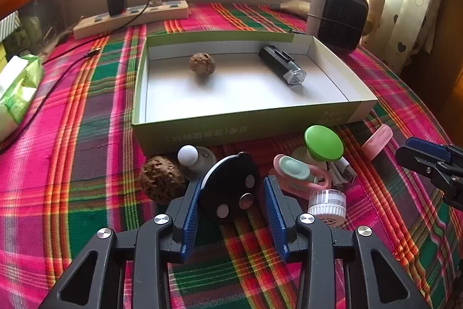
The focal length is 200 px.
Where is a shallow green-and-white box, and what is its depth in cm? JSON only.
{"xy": [249, 118], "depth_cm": 13.6}
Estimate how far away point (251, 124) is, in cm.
14.3
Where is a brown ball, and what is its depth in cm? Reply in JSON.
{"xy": [162, 179], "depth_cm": 10.5}
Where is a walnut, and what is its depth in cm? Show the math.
Pixel: (202, 63)
Endpoints: (194, 73), (209, 55)
Size in the image = √((209 - 194)² + (73 - 55)²) = 23 px
Physical size ≈ 2.4 cm
Depth = focal length · physical size / size in the image = 200 · 2.4 / 23 = 20.9 cm
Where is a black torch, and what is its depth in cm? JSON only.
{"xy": [281, 63], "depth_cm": 21.6}
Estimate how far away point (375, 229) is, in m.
0.12
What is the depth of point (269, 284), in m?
0.09
